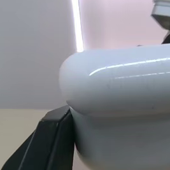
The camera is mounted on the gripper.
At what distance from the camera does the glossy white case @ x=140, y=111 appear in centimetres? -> 7.8 cm.
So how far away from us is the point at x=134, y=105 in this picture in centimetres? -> 7.6 cm.
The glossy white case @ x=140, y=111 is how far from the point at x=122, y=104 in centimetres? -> 0.7 cm.
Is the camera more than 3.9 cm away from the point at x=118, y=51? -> Yes.
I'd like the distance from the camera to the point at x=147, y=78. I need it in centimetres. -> 7.4 cm.
